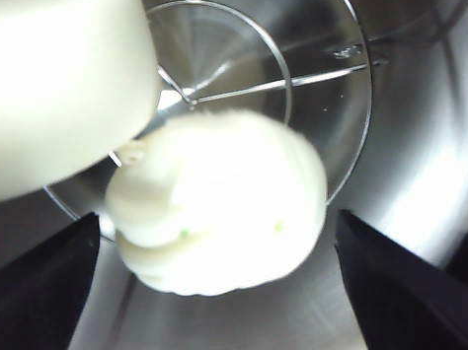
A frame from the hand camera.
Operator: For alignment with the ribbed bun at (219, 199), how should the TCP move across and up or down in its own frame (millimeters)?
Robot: 0 millimetres left / 12 millimetres up
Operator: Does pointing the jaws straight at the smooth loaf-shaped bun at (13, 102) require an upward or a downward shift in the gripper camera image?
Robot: up
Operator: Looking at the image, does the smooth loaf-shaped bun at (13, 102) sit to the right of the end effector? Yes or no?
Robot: no
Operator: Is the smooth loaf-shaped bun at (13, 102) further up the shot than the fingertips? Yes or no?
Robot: yes
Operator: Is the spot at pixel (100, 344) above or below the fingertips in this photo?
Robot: below
